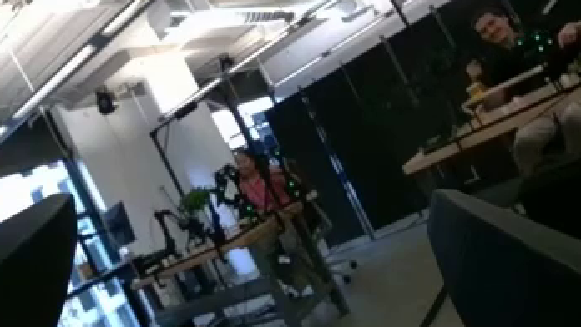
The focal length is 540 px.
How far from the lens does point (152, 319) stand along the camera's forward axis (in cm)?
332.5

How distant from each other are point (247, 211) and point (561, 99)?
65.00 inches

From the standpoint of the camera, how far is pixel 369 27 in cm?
350.9

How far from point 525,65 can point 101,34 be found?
2.527 metres

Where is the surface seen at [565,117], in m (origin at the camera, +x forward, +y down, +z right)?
(2.655, -0.215, 1.243)

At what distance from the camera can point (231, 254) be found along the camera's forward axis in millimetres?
3191

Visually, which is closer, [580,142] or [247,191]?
[580,142]

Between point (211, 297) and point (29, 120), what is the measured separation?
224.7cm

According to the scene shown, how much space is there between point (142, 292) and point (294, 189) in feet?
3.924

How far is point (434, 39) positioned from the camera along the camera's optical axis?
322.0 centimetres

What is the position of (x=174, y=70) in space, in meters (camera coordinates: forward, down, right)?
(4.433, -0.775, -0.977)

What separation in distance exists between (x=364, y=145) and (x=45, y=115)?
2.703 meters

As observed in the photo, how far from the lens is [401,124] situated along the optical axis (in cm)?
337.7

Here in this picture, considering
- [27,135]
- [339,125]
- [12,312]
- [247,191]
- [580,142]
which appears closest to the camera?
[12,312]

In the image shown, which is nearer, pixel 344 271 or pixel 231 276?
pixel 231 276

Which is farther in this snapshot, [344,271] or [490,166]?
[344,271]

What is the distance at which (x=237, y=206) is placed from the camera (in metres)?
3.114

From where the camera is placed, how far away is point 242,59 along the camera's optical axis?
14.368ft

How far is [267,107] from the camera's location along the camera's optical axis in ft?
13.677

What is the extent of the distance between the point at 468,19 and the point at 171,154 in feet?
8.131

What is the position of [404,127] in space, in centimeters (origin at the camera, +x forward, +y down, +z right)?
(336.0, -21.9, 66.9)

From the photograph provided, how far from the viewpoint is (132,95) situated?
452.1 cm

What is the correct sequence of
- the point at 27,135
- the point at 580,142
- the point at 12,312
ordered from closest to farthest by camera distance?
the point at 12,312
the point at 580,142
the point at 27,135
